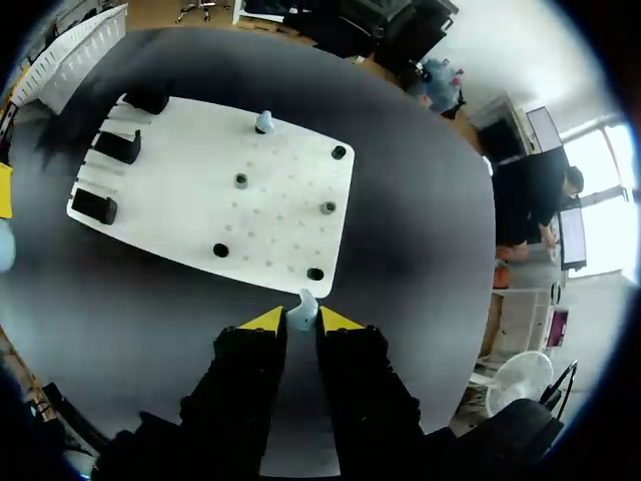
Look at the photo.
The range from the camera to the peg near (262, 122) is 15 centimetres.
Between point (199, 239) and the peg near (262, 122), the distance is 11 centimetres.
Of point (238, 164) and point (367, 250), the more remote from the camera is point (367, 250).
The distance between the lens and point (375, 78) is 26 centimetres.
